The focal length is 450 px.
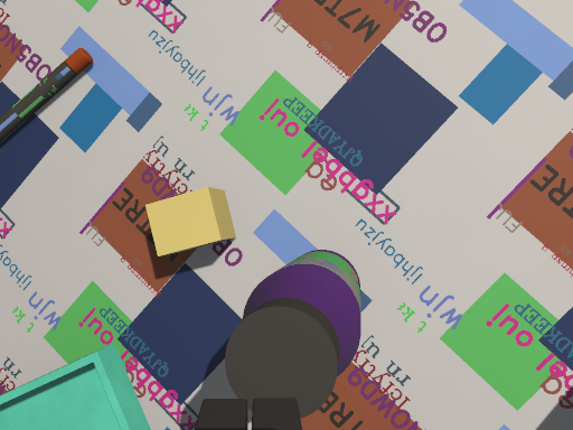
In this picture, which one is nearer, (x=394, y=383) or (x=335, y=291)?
(x=335, y=291)

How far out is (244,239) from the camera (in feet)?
0.842

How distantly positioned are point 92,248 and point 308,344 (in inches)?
7.80

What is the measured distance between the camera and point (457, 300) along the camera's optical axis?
23.8 cm

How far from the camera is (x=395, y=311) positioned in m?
0.243

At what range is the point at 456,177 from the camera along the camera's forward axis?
0.782 feet

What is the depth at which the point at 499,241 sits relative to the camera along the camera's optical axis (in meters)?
0.235

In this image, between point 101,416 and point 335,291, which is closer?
point 335,291

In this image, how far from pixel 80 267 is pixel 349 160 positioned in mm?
173

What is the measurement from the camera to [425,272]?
24.0 cm

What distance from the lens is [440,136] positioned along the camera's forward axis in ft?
0.787

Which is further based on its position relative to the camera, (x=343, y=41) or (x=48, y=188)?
(x=48, y=188)

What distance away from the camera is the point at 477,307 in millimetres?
236

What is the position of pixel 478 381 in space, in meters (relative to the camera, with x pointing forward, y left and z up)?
(0.236, -0.100, -0.087)

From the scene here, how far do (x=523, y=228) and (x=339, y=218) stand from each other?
9.4cm

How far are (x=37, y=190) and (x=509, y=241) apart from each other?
275 millimetres

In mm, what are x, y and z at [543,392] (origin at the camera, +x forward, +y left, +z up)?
(231, -131, -91)
